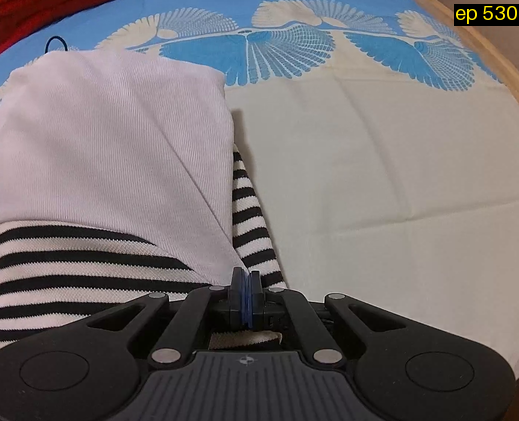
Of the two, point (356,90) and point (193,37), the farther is point (193,37).
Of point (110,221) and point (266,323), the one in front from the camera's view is point (266,323).
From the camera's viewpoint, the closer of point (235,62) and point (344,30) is point (235,62).
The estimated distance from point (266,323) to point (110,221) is 9cm.
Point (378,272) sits 19cm from the camera.
